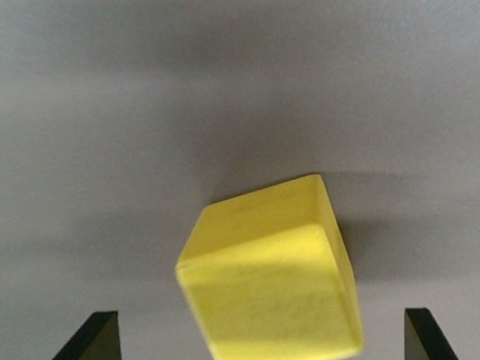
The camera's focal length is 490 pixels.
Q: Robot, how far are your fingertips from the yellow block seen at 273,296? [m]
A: Close to 0.015 metres.
